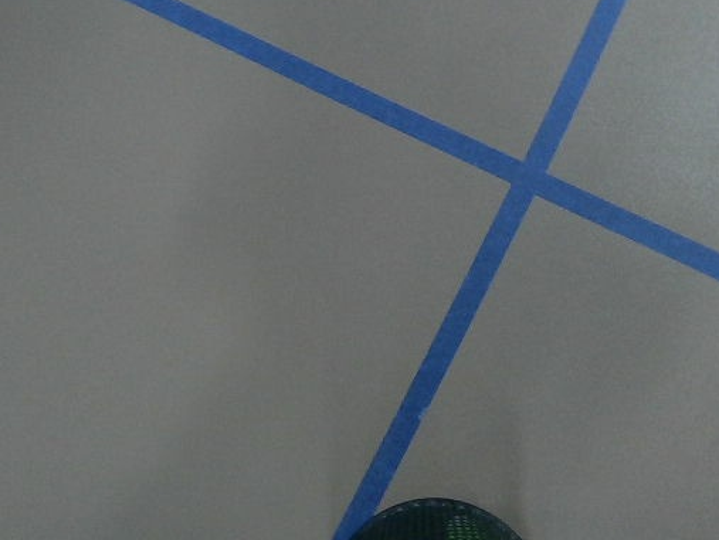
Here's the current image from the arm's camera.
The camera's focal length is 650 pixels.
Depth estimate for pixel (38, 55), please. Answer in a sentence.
From the viewpoint of this photo, pixel (38, 55) is 11.2 inches away.
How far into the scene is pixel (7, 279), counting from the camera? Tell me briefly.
The camera's distance to pixel (7, 279) comes out to 10.9 inches.
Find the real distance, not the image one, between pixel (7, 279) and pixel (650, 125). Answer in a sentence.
Measured point to point, pixel (7, 279) and pixel (650, 125) are 10.7 inches apart.
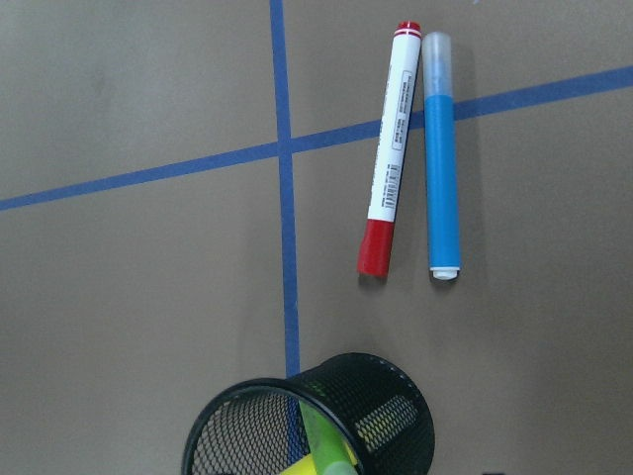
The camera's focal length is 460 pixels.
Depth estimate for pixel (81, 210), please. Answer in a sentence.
From the viewpoint of this photo, pixel (81, 210) is 15.1 inches away.
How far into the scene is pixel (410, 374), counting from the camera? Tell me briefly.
The camera's distance to pixel (410, 374) comes out to 9.8 inches.
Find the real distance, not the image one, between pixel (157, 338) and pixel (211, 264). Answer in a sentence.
Measured point to point, pixel (157, 338) and pixel (211, 264) are 2.8 inches apart.
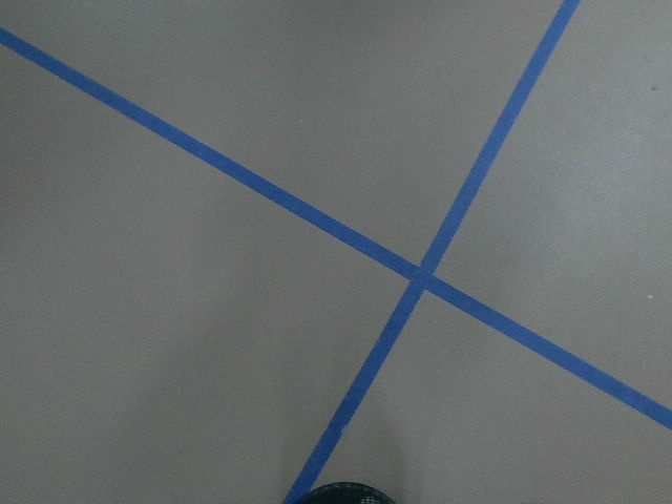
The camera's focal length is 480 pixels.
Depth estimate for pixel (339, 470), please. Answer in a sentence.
From the viewpoint of this photo, pixel (339, 470) is 11.2 inches away.
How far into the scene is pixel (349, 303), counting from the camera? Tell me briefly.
The camera's distance to pixel (349, 303) comes out to 11.9 inches.
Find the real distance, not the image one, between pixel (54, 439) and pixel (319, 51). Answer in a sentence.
Measured point to point, pixel (54, 439) and pixel (319, 51) are 11.9 inches apart.
